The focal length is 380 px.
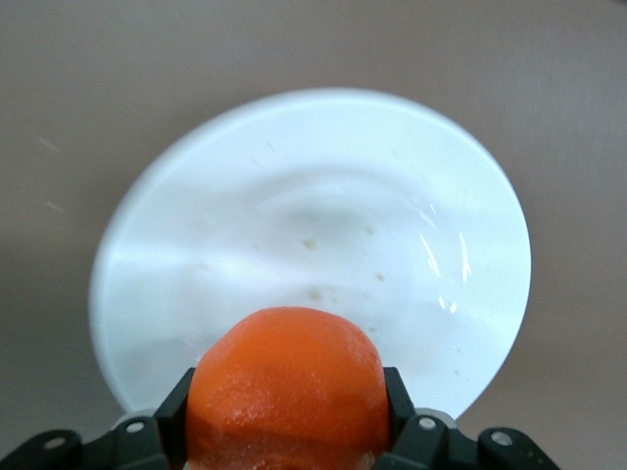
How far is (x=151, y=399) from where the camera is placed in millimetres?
201

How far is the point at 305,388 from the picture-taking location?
0.359ft

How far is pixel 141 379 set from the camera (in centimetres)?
19.6

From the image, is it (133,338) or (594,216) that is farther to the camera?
(594,216)

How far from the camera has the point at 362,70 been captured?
0.617 ft

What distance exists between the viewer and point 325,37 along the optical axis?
7.07 inches

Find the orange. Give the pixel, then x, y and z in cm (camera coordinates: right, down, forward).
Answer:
(290, 392), at (-0.8, 4.4, 10.8)

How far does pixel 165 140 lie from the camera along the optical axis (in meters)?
0.181

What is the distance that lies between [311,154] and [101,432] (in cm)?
20.8

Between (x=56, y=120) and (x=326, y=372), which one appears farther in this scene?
(x=56, y=120)

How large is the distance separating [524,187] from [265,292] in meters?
0.166

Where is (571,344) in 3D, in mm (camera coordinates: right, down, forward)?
(190, 78, 281)

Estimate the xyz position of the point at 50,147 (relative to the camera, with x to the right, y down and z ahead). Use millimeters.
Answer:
(-122, -42, 173)

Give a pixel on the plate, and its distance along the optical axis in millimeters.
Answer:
[323,214], 202 millimeters

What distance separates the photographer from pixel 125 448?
99 mm

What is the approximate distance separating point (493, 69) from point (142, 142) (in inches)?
7.22

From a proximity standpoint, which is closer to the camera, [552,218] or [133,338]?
[133,338]

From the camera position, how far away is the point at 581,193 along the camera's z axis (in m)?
0.237

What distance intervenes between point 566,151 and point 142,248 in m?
0.243
